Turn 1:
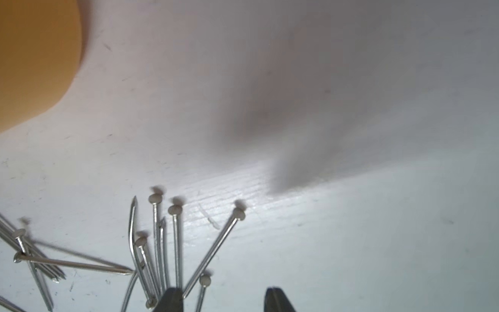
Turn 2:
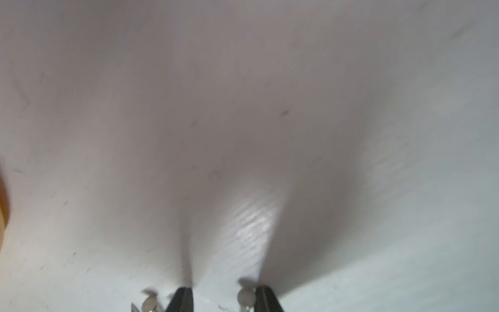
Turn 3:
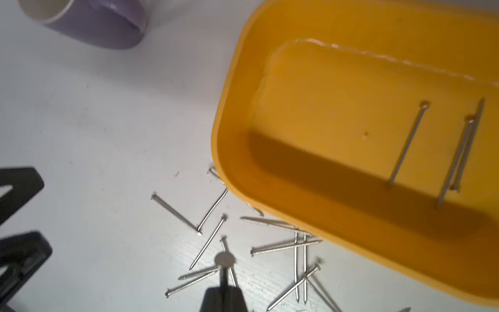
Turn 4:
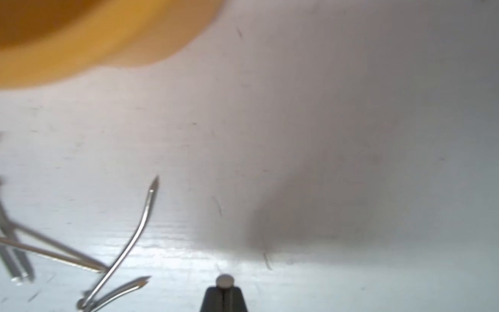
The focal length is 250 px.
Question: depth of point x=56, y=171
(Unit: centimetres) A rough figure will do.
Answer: about 11 cm

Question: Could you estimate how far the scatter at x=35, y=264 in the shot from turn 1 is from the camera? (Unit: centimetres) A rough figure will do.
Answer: about 15 cm

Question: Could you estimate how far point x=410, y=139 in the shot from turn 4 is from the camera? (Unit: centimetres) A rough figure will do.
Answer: about 11 cm

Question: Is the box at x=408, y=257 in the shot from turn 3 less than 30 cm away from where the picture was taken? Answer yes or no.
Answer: yes

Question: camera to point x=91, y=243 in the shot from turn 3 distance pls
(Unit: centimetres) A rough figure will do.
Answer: about 32 cm

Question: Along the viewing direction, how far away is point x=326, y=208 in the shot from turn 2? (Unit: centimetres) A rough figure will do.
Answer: about 7 cm

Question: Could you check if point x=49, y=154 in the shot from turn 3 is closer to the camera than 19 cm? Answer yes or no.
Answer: no

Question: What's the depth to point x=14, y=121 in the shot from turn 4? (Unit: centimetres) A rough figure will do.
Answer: about 10 cm

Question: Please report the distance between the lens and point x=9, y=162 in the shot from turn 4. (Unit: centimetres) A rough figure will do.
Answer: about 11 cm

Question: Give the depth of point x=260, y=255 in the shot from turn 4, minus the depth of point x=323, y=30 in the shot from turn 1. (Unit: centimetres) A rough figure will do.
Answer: 2 cm

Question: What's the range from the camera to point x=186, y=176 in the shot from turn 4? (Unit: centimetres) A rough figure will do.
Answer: about 11 cm

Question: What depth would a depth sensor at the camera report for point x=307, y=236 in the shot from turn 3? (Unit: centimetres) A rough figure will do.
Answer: about 26 cm

